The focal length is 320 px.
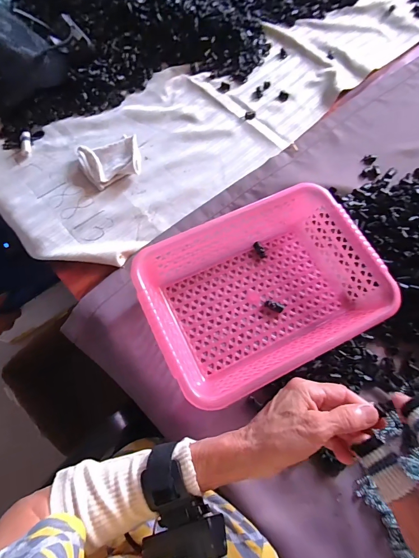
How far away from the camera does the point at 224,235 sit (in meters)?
0.47

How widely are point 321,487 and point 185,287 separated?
1.030 feet

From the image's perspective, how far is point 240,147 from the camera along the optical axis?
592 mm

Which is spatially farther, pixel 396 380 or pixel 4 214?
pixel 4 214

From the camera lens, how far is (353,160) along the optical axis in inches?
23.67

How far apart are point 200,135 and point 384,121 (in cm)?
36.5

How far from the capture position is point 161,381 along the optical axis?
0.43 metres

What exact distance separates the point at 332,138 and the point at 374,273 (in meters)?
0.31

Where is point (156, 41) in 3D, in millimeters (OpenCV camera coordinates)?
(-105, -467, 625)

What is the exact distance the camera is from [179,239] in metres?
0.44

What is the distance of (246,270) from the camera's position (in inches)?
19.82

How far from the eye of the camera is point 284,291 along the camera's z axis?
1.627 feet

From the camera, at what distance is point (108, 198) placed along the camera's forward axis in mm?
533

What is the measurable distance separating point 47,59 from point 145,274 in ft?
1.51

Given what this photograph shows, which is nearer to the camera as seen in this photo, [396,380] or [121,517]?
[121,517]

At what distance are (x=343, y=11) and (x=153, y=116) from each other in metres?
0.53

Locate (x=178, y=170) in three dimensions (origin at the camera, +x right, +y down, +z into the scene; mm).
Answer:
(-55, -190, 561)

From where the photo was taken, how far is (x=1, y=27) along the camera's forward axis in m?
0.49

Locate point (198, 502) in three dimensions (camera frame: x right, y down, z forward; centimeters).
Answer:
(-1.1, 20.0, 28.8)

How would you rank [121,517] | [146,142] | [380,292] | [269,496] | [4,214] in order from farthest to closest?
[146,142]
[4,214]
[380,292]
[269,496]
[121,517]

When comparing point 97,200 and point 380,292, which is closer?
point 380,292

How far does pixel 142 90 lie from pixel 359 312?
56.0cm

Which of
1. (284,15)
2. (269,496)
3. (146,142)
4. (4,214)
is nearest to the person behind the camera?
(269,496)
